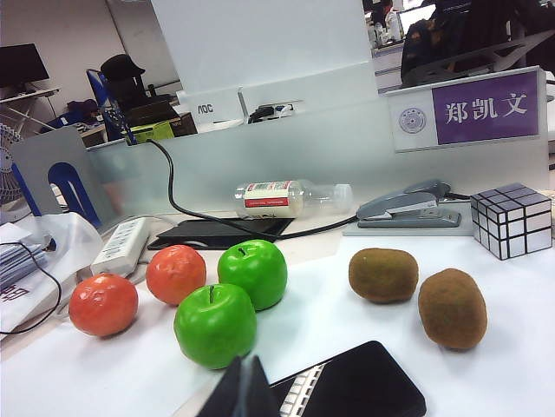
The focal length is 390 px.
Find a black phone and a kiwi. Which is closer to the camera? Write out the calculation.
Black phone: pixel (361, 381), depth ~ 31.8 cm
Kiwi: pixel (382, 274), depth ~ 39.1 cm
Depths: 31.8 < 39.1
Closer: black phone
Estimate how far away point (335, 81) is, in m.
0.719
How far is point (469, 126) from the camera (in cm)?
52.7
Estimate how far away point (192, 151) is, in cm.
76.3
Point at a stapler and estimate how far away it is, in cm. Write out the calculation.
Location: (409, 208)
Endpoints: (408, 188), (408, 227)
Span in pixels = 227 - 188 = 39 px
Physical span ~ 5.3 cm
Distance from the camera = focal length * physical span / span in pixels = 390 * 5.3 / 39 = 53.0 cm
